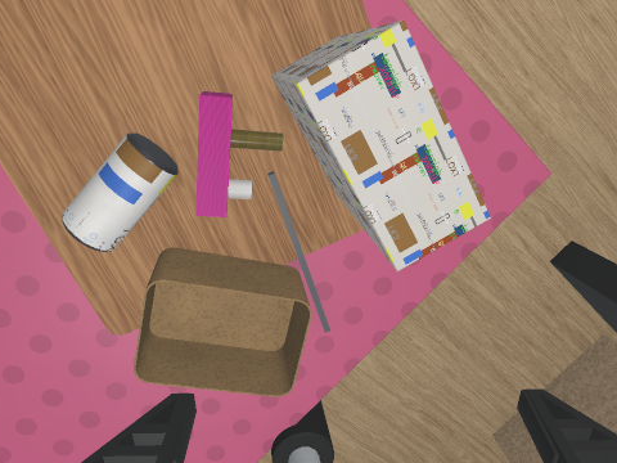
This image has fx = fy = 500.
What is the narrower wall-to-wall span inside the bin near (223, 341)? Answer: about 12.2 cm
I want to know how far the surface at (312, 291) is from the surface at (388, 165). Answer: about 30.8 cm
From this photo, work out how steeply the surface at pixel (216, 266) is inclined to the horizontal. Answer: about 90 deg
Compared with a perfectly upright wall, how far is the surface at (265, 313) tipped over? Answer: about 90 deg
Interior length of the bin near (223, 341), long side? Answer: about 17.6 cm
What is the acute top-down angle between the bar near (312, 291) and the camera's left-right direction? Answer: about 72 deg
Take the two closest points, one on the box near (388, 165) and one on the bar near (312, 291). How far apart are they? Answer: about 5.2 cm
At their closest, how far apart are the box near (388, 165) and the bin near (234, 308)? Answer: about 10.7 cm
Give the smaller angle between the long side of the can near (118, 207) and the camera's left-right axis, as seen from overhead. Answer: about 48 deg
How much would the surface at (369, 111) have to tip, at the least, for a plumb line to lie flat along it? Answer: about 90 deg
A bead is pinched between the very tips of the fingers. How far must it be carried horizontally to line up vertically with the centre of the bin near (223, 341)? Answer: about 22.6 cm
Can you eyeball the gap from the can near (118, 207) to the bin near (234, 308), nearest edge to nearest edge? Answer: about 4.6 cm
